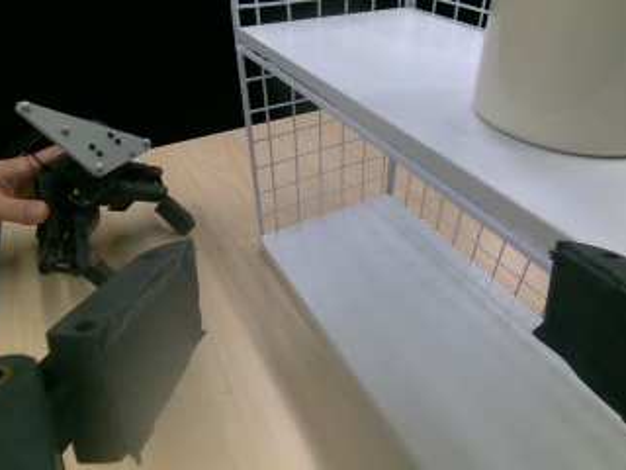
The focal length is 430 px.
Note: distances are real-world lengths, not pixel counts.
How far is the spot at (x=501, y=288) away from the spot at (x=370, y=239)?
0.126 m
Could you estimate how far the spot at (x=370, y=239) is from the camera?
0.410 m
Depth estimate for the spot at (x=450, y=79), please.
0.213 m
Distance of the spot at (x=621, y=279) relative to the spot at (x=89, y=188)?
0.386 m
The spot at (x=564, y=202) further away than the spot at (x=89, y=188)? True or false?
false
